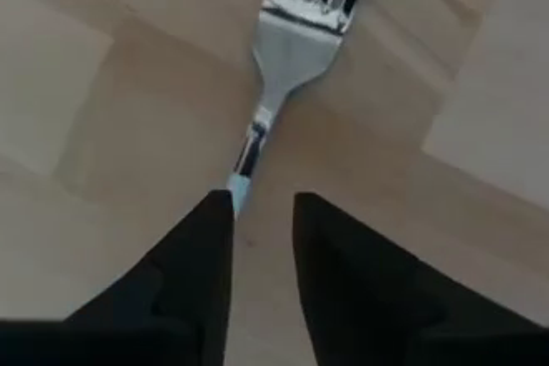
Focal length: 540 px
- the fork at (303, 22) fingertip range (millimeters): 47
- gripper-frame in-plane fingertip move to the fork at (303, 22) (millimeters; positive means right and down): (8, -36)
